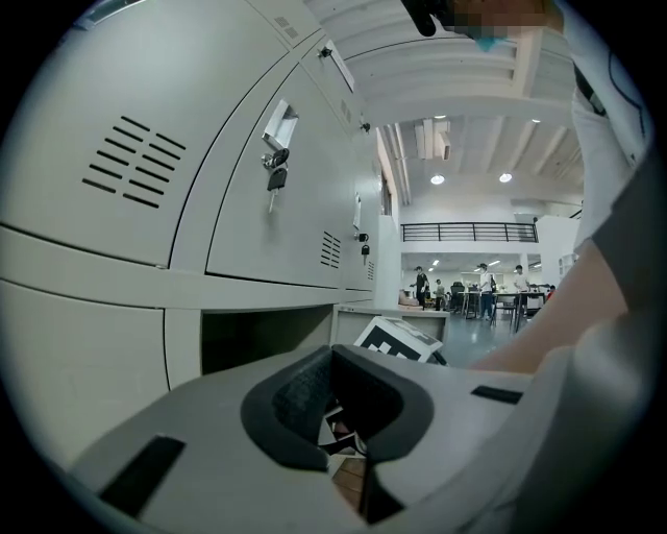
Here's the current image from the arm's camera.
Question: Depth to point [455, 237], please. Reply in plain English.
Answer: The range from the camera to point [455, 237] is 200.8 inches.

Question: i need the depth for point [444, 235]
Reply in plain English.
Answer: Point [444, 235] has a depth from the camera of 209.3 inches.

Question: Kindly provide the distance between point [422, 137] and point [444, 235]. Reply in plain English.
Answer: The vector from point [422, 137] to point [444, 235] has a length of 142.2 inches.

